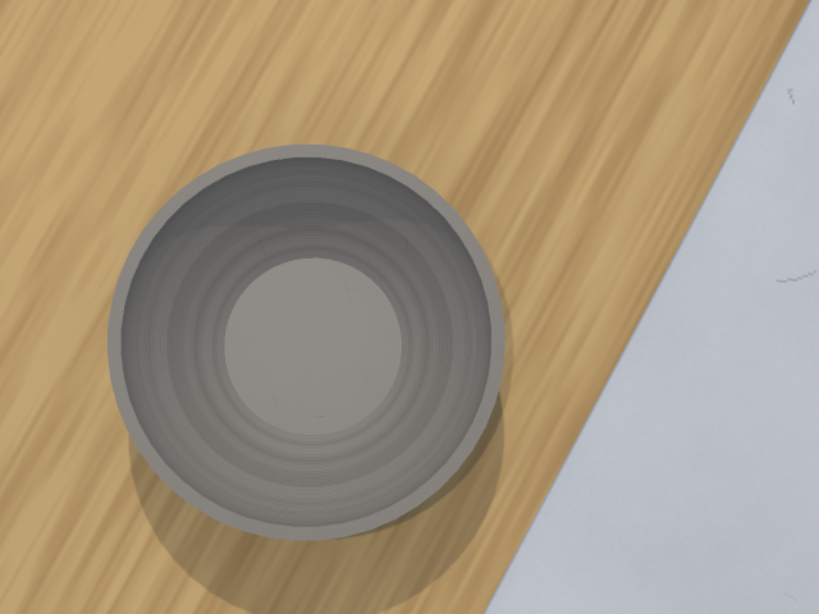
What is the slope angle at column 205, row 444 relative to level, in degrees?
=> 48
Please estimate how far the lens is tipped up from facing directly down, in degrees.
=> 5
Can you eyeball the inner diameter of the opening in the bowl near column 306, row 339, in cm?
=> 9
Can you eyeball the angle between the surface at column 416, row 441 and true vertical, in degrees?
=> 42
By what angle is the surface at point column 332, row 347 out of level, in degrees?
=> 0
